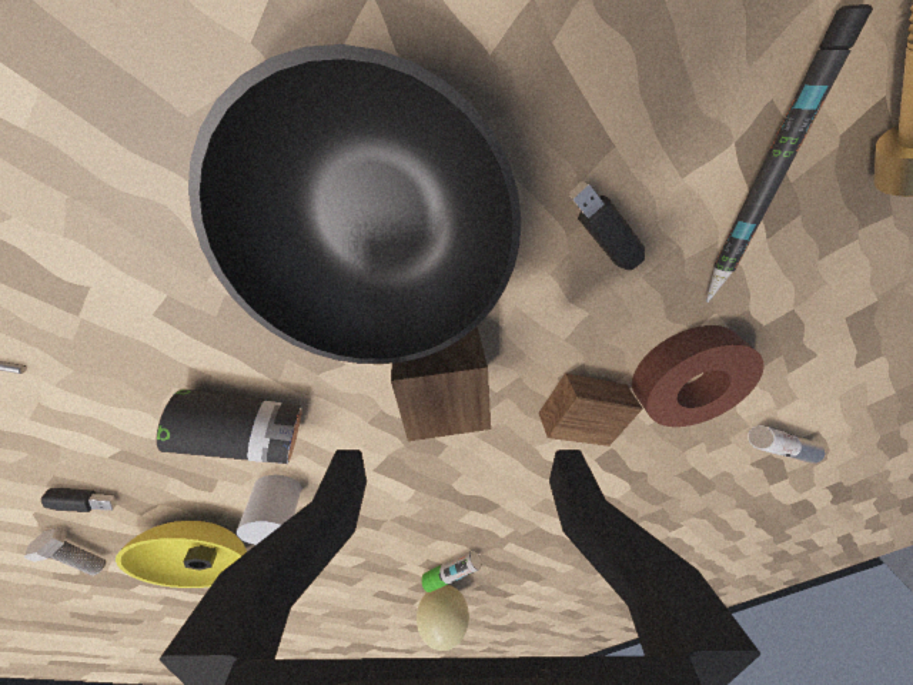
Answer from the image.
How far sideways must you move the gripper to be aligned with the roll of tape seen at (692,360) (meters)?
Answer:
right 0.132 m
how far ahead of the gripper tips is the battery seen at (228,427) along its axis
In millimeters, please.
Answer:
44 mm
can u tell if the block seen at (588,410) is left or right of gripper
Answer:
right
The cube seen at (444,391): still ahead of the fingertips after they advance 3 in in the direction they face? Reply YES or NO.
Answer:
NO
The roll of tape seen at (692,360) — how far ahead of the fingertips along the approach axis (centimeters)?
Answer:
7.3 cm
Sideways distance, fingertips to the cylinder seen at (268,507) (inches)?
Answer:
left 4.9 in
